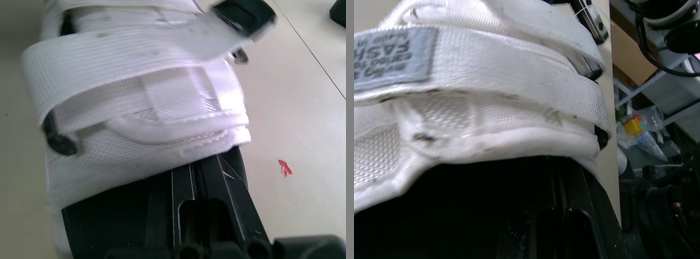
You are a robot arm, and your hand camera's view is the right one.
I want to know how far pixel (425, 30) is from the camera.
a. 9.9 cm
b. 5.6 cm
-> b
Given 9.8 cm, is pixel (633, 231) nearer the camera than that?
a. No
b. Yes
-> a
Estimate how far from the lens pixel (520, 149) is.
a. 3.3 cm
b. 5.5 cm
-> b
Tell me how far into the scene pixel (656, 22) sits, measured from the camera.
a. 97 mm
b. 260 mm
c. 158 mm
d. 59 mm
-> b
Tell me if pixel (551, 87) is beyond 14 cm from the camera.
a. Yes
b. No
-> b
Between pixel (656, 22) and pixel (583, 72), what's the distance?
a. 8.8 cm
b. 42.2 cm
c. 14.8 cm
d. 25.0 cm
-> d
